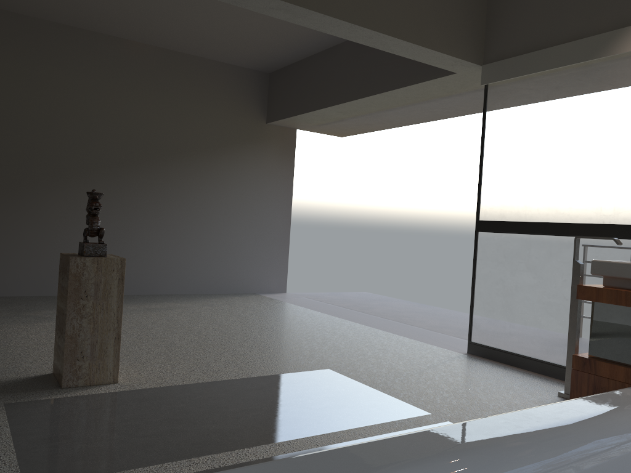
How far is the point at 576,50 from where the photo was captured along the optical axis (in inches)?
146

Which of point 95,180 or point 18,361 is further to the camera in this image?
point 95,180

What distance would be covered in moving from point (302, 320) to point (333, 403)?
2577mm

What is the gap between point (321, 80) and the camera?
20.8 feet

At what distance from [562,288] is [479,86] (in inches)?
101

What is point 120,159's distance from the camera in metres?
6.40

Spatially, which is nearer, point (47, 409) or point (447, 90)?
point (47, 409)

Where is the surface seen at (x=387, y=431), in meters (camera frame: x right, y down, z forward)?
(0.34, 0.94, 2.57)

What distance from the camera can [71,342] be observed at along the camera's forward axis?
114 inches

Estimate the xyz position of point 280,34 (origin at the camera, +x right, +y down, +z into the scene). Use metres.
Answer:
(-0.38, -2.12, 5.91)

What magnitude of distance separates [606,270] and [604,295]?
0.15 metres

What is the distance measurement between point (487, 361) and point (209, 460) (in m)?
2.67

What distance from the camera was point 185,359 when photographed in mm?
3662

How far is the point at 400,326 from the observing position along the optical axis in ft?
18.2

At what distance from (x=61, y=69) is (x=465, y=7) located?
434 centimetres

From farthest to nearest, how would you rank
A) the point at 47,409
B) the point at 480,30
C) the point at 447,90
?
the point at 447,90
the point at 480,30
the point at 47,409

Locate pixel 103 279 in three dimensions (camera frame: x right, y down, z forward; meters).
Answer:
(-1.16, 0.27, 2.98)

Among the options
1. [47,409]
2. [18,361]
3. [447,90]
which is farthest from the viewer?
[447,90]

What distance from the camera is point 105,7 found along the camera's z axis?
5460 mm

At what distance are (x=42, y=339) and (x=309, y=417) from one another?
235 centimetres

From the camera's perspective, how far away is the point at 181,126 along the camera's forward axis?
6784 mm

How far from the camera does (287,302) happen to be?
6.78 m

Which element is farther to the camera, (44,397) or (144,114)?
(144,114)
